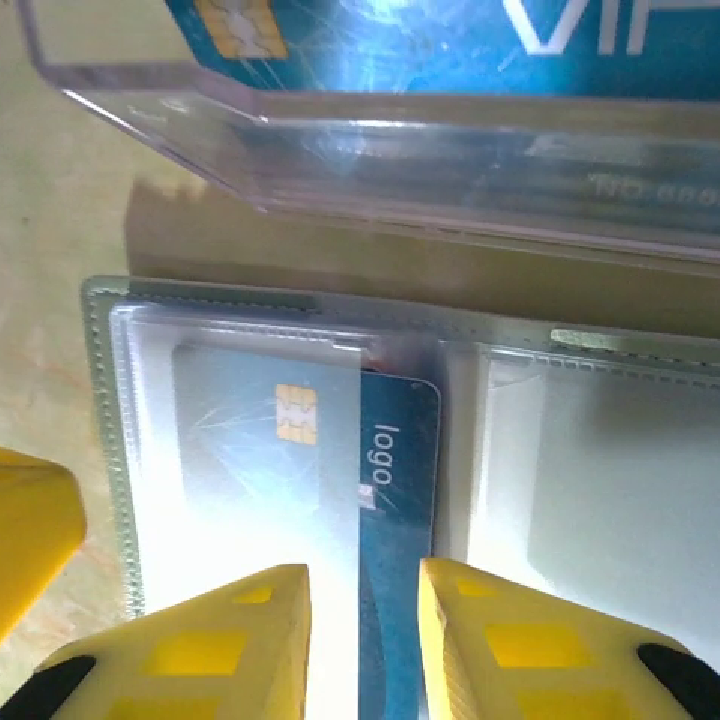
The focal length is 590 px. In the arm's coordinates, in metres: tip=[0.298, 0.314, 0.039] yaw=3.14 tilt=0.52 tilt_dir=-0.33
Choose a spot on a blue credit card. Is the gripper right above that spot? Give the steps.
Blue credit card: pixel (396, 450)
Where the gripper would land: (403, 542)
Error right in the picture: about -0.001 m
Error up in the picture: about 0.018 m
Picture right, in the arm's axes = (cos(yaw), sin(yaw)) = (cos(3.14), sin(3.14)) = (-1.000, 0.002)
Picture up, in the arm's axes = (-sin(yaw), cos(yaw)) = (-0.002, -1.000)
Move = error right * picture right + error up * picture up = -0.001 * (-1.000, 0.002) + 0.018 * (-0.002, -1.000) = (0.001, -0.018) m
New position = tip + move = (0.298, 0.314) + (0.001, -0.018) = (0.299, 0.296) m
Distance to move = sqrt(0.001^2 + (-0.018)^2) = 0.018 m
Lined up (within 0.02 m)? 0.018 < 0.02, so yes
